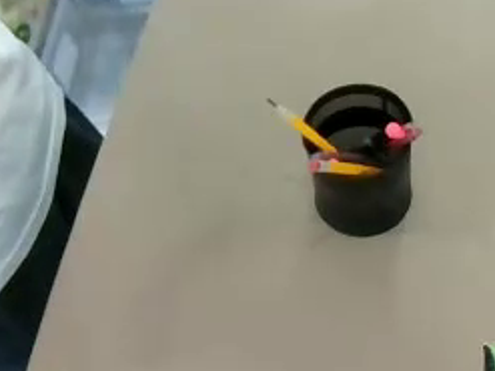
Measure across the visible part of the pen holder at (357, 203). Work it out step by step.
Actual size ≈ 12.1 cm
Opposite edges: (358, 85), (358, 235)
Size in the image = 235 - 85 = 150 px
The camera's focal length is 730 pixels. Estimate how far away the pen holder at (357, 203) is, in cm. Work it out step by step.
Depth = focal length × actual size / size in the image = 730 × 12.1 / 150 = 58.9 cm
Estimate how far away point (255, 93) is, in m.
0.685
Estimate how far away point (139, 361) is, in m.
0.566
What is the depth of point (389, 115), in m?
0.548
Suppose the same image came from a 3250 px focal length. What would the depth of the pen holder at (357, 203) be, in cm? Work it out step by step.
Depth = focal length × actual size / size in the image = 3250 × 12.1 / 150 = 262.2 cm
